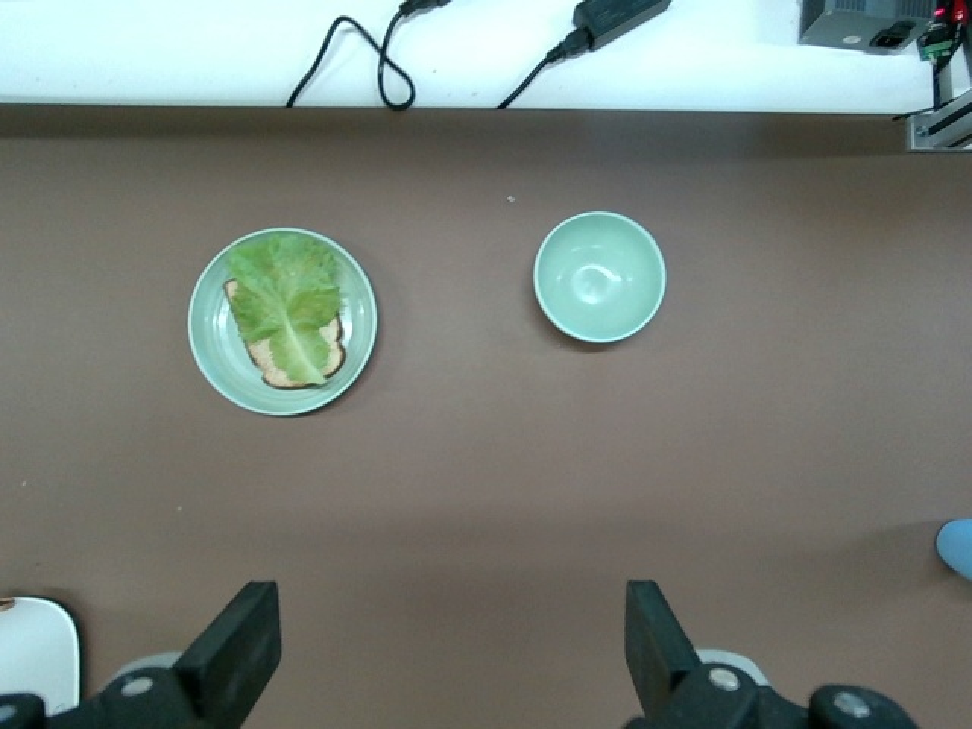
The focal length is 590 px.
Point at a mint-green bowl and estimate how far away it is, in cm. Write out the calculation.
Pixel: (600, 275)
Edge pixels: (532, 277), (665, 277)
Span in pixels = 665 - 532 = 133 px
True span ≈ 13.9 cm
Depth = focal length × true span / span in pixels = 590 × 13.9 / 133 = 61.7 cm
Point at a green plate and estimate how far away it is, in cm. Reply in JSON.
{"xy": [208, 334], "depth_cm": 63.2}
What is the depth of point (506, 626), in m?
0.634
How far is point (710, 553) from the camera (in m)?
0.640
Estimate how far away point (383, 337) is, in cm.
64.9
